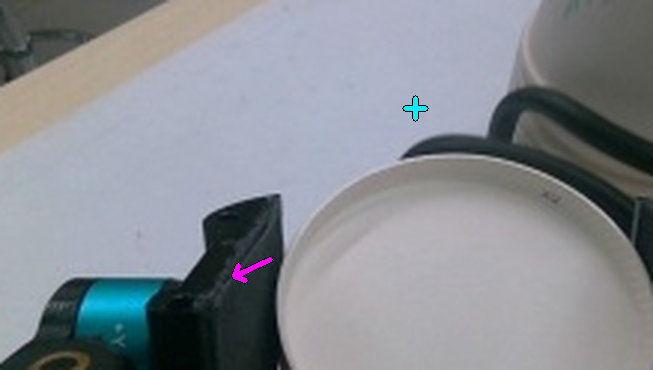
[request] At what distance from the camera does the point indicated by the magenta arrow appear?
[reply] The camera is separated from the point indicated by the magenta arrow by 0.080 m.
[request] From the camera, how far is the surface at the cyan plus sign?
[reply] Relative to the camera, the surface at the cyan plus sign sits at a depth of 0.337 m.
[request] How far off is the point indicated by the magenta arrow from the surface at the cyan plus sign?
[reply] The distance separating the surface at the cyan plus sign and the point indicated by the magenta arrow is roughly 0.268 m.
